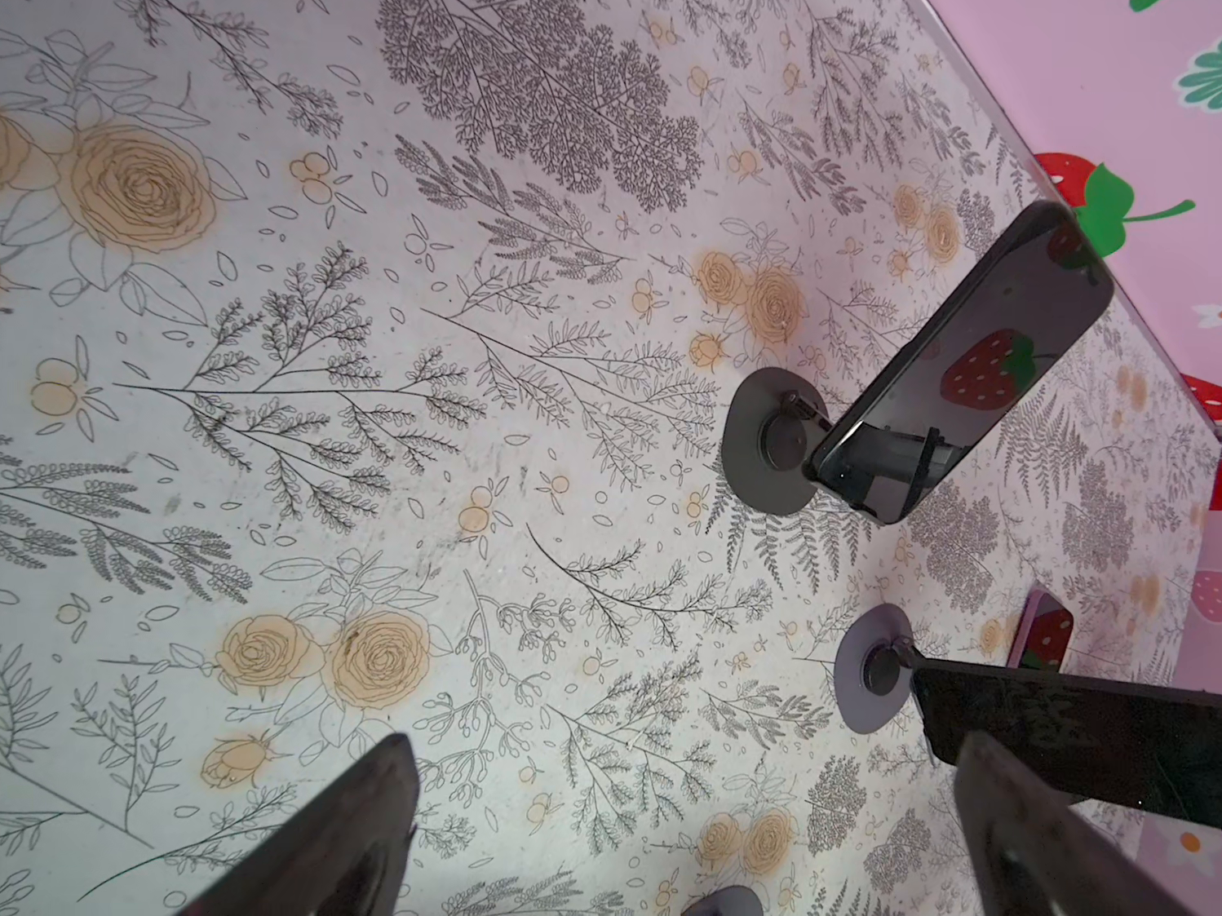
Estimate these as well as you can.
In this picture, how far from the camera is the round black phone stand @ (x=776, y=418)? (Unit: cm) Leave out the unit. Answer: 32
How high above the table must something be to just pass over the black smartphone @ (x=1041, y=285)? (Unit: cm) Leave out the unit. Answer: 13
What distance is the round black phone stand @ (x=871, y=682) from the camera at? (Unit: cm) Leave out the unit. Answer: 37
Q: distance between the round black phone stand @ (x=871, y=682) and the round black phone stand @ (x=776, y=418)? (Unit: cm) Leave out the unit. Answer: 19
